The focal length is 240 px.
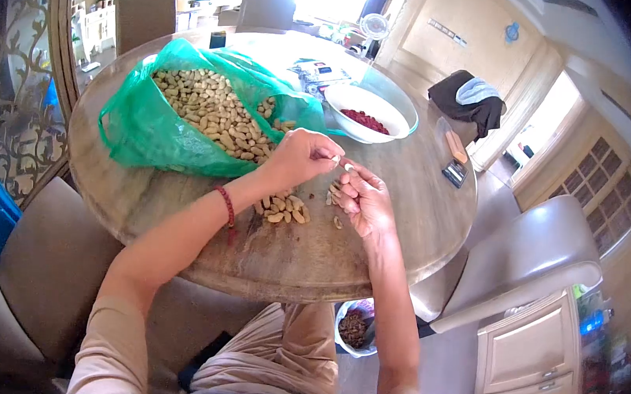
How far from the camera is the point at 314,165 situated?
0.32m

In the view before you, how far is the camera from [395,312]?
0.30 metres

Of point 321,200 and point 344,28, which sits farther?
point 344,28

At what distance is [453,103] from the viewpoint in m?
1.15

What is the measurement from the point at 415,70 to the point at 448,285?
6.430 ft

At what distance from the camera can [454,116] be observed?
111.5cm

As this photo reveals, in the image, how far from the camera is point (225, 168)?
341 mm

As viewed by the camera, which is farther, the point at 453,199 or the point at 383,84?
the point at 383,84

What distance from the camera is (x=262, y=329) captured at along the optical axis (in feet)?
1.56

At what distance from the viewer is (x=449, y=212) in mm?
516

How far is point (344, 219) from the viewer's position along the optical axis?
1.304ft

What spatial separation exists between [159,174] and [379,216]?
35.6 centimetres

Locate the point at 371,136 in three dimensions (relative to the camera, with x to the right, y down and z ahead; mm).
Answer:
(116, -125, 479)

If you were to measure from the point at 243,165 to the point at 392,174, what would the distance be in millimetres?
334

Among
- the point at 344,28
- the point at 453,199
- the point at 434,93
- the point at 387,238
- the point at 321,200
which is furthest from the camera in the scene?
the point at 344,28

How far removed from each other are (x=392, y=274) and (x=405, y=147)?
434 millimetres

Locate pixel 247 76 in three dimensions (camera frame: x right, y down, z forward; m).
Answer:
(-0.116, -0.217, 0.378)

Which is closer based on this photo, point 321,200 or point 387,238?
point 387,238

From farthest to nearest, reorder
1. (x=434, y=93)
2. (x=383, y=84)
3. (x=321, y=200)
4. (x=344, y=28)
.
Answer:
(x=344, y=28)
(x=434, y=93)
(x=383, y=84)
(x=321, y=200)

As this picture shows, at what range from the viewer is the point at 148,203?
1.000 ft

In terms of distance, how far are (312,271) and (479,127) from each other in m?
1.24

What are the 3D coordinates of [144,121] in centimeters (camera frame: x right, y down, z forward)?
(-25.6, -12.2, 28.6)

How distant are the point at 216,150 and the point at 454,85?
1.44 meters
